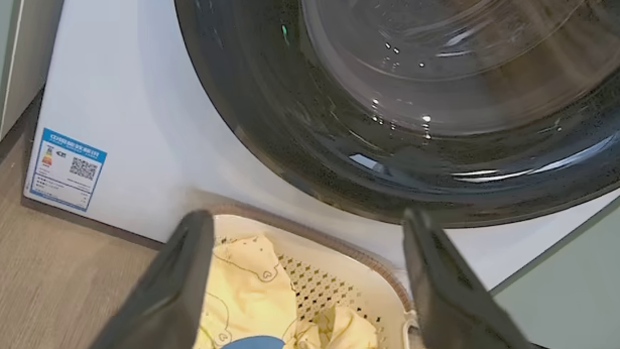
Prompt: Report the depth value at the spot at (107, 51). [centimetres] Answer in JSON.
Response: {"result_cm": 44.5}

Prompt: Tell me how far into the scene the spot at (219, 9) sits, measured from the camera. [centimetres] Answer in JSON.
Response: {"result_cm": 38.3}

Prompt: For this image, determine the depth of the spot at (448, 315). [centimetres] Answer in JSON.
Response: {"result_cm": 7.4}

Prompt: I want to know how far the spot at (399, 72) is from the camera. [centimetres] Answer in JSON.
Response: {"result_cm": 46.0}

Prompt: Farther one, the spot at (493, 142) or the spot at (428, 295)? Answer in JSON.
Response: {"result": "spot at (493, 142)"}

